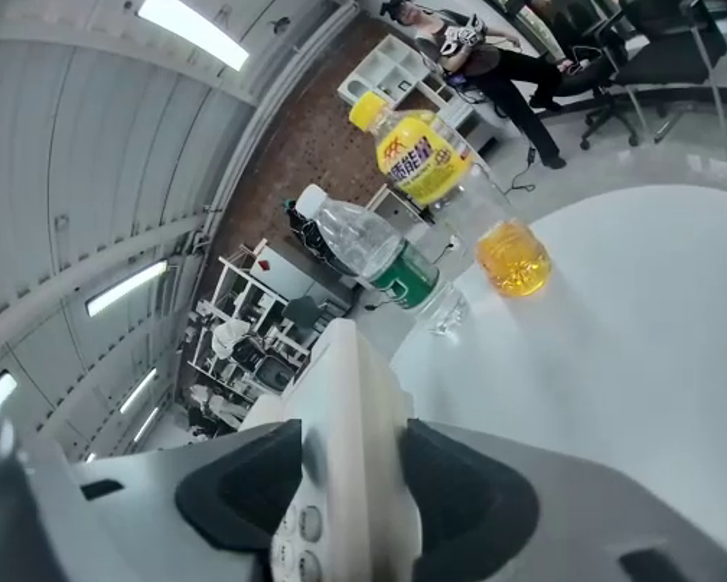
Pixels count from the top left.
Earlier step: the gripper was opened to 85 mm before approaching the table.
**I'd like the distance from the camera to the spot at pixel (414, 150). Roughly is fine. Answer in a sentence.**
The spot at pixel (414, 150) appears at a camera distance of 15 cm.

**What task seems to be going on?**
Moving a white handheld object with buttons

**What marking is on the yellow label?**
It has large dark printed characters along with some red marks.

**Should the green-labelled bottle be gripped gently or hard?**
Gently

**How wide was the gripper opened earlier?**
The gripper was opened to 85 mm.

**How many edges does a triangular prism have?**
A triangular prism has nine edges.

